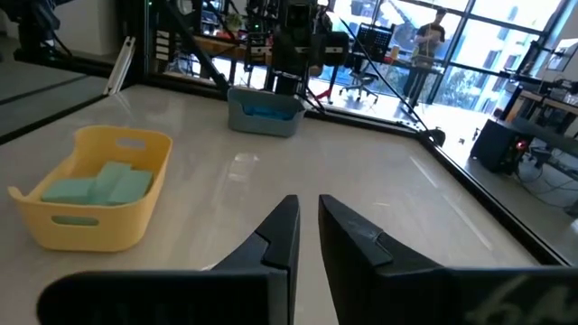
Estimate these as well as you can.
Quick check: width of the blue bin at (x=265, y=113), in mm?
Somewhere near 142 millimetres.
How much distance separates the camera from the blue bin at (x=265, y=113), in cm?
Roughly 61.1 centimetres from the viewpoint.
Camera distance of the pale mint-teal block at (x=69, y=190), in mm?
Approximately 277 millimetres.
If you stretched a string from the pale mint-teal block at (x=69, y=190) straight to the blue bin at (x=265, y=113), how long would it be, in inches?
My estimate is 15.4 inches.
